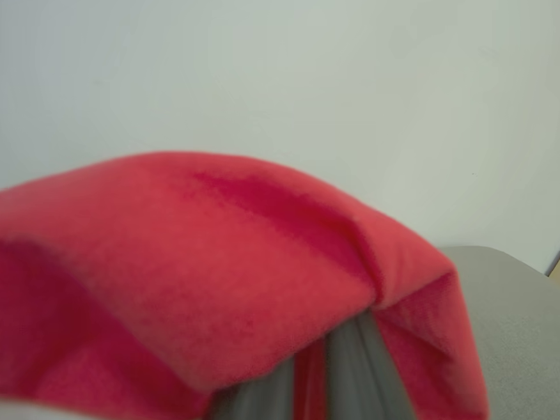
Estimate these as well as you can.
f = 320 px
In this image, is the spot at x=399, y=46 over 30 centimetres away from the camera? yes
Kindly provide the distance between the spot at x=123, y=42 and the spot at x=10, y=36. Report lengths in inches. 4.7
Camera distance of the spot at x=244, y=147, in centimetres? 51.8
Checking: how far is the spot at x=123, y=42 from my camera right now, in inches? 15.5
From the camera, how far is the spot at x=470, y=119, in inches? 24.7
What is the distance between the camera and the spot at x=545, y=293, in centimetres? 52.5
